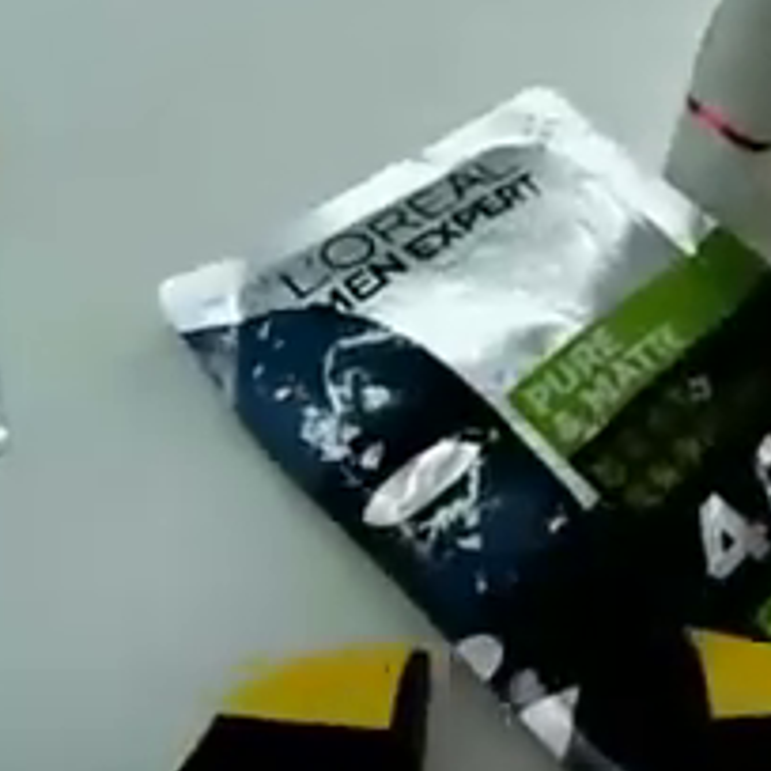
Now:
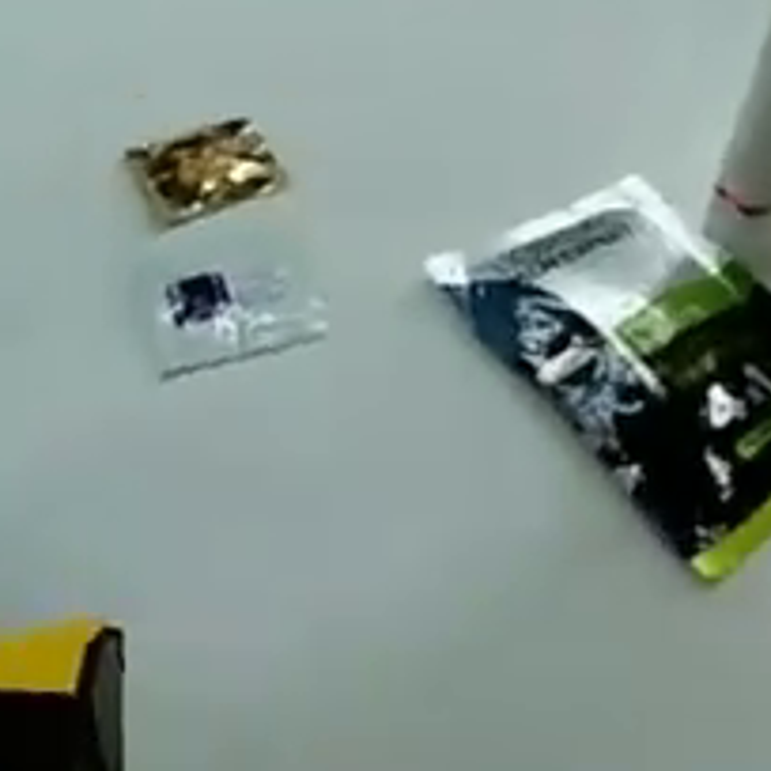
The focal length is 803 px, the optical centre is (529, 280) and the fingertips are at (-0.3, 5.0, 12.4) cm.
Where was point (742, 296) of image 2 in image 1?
[741, 296]
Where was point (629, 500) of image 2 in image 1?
out of view
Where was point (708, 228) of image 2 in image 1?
[674, 168]
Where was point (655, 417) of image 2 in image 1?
[585, 575]
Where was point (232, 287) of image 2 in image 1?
out of view
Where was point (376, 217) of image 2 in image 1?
[100, 202]
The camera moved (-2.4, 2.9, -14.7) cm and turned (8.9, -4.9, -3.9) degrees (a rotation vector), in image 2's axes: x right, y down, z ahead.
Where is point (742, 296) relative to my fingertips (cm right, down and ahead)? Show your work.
Same point in image 1: (741, 296)
Lens distortion: small
Without the rotation = (741, 296) rotated by (-8.9, 4.9, 3.9) degrees = (815, 442)
Disparity in y = 442 - 296 = 146 px
Pixels from centre = 442 - 280 = 162 px
Depth = (focal length * move down - pixels from centre * move ahead) / disparity = (803 * 2.9 - 162 * (-14.7)) / 146 = (2328.7 - (-2381.4)) / 146 = 4710.1 / 146 = 32.3 cm
Right of the camera: about 8.8 cm
Down from the camera: about 0.7 cm
From the fingertips = (right, down, depth) - fingertips = (8.8, 0.7, 32.3) - (-0.3, 5.0, 12.4) = (9.1, -4.3, 19.9) cm
Between the fingers? no
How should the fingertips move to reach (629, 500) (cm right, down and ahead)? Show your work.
Same point in image 1: out of view, so can't triangulate
Depth: about 25.1 cm
Right of the camera: about 3.2 cm
Down from the camera: about 7.1 cm
From the fingertips = (right, down, depth) - fingertips = (3.2, 7.1, 25.1) - (-0.3, 5.0, 12.4) = (3.5, 2.1, 12.7) cm
Between the fingers? no
